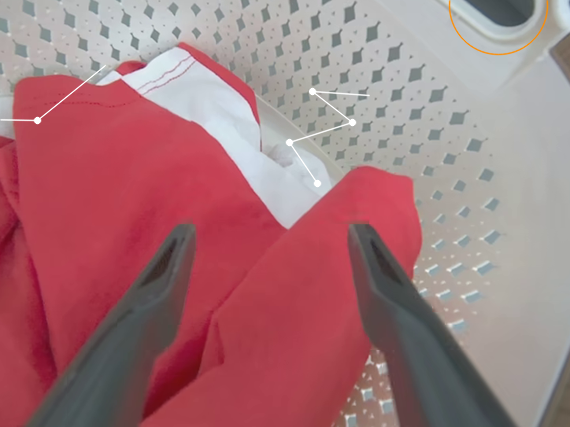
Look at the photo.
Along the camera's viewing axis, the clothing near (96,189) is 15.4 centimeters out.
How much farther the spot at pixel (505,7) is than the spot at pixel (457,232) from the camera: 10.0 centimeters.
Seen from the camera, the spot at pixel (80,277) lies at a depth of 14.2 centimeters.
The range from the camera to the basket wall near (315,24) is 17.7 centimeters.
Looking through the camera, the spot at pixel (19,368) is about 12.9 centimeters away.
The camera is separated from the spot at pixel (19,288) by 14.1 centimeters.
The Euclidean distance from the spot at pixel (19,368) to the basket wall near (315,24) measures 18.7 centimeters.
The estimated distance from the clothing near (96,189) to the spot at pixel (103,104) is 4.8 centimeters.
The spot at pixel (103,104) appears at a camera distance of 17.6 centimeters.
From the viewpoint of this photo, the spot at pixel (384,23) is 15.8 centimeters away.
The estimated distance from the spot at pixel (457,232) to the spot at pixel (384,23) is 9.3 centimeters.
